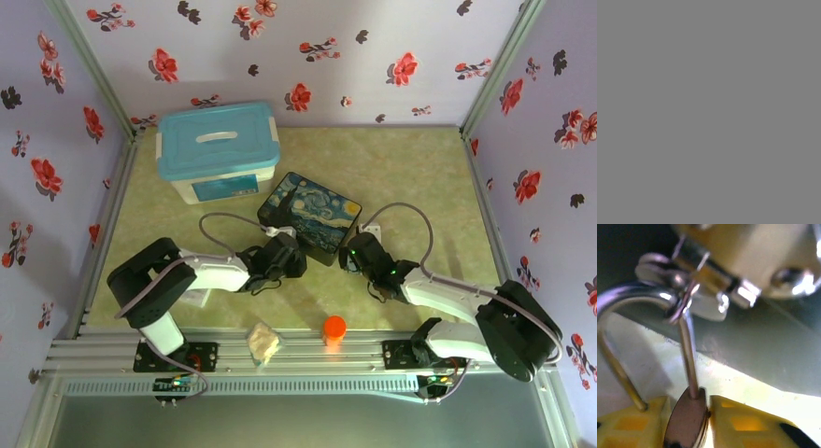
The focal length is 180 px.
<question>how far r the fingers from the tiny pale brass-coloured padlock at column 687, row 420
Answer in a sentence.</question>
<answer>That's about 1.9 centimetres.</answer>
